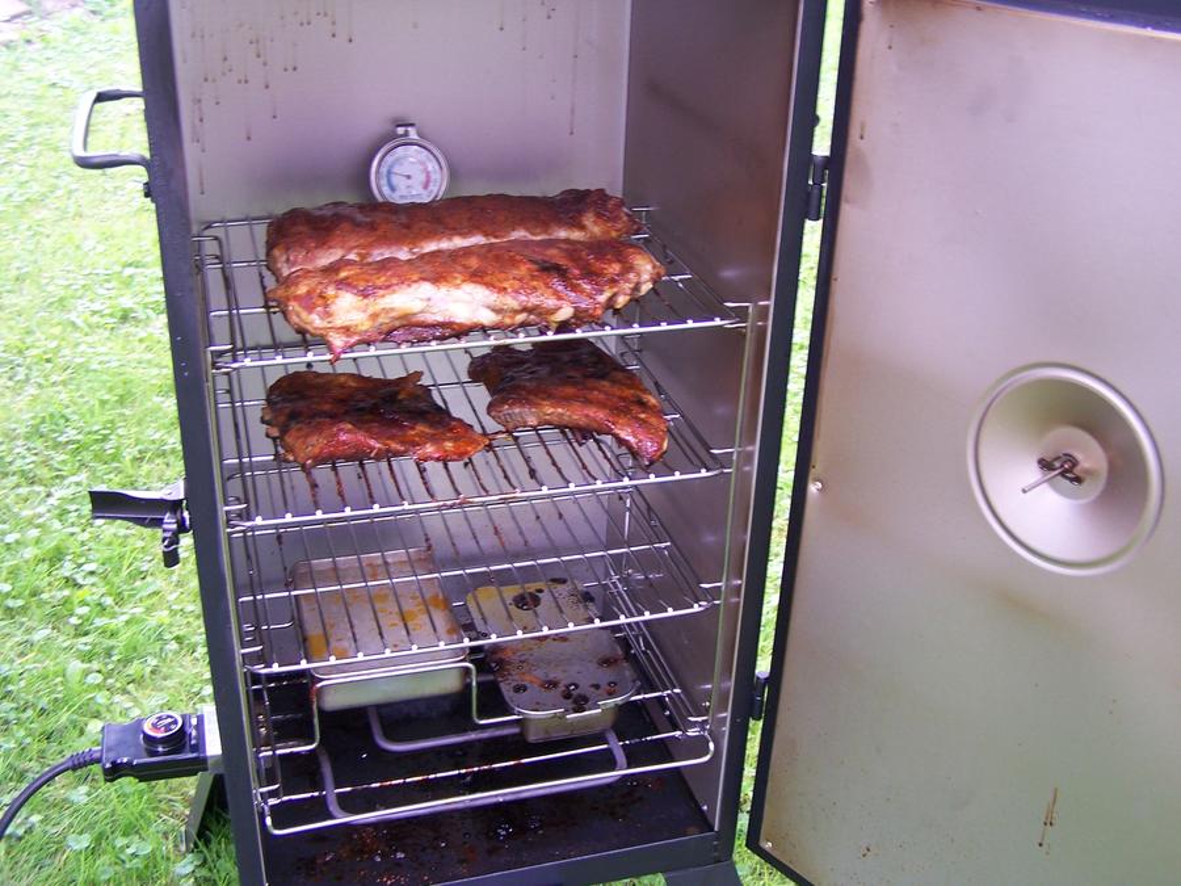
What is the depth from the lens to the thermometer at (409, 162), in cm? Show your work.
Opposite edges: (408, 121), (408, 203)
Physical size parallel to the image plane ≈ 6.7 cm
Size in the image = 203 - 121 = 82 px
Focal length ≈ 1290 px
Distance from the camera = focal length * physical size / size in the image = 1290 * 6.7 / 82 = 105.4 cm
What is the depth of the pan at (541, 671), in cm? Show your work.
Opposite edges: (527, 583), (589, 734)
Physical size parallel to the image plane ≈ 15.0 cm
Size in the image = sqrt((589 - 527)^2 + (734 - 583)^2) = 163 px
Distance from the camera = focal length * physical size / size in the image = 1290 * 15.0 / 163 = 118.7 cm
